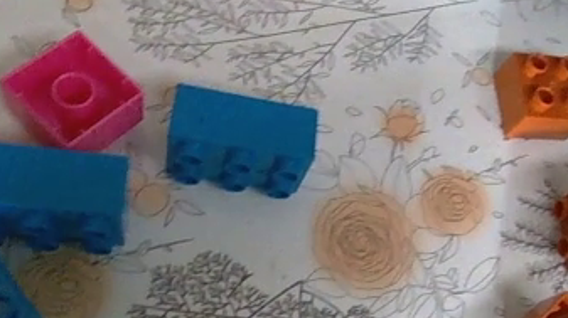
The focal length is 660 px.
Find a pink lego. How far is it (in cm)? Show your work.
Location: (69, 95)
Opposite edges: (38, 58), (113, 140)
Size in the image = √((113 - 38)² + (140 - 58)²) = 111 px
Actual size ≈ 3.5 cm
Distance = focal length × actual size / size in the image = 660 × 3.5 / 111 = 20.8 cm
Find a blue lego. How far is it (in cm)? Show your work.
Location: (238, 142)
Opposite edges: (169, 130), (312, 157)
Size in the image = √((312 - 169)² + (157 - 130)²) = 146 px
Actual size ≈ 4.6 cm
Distance = focal length × actual size / size in the image = 660 × 4.6 / 146 = 20.8 cm
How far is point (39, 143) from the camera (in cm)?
22.1
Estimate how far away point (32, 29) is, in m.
0.24
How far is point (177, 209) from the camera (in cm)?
23.0
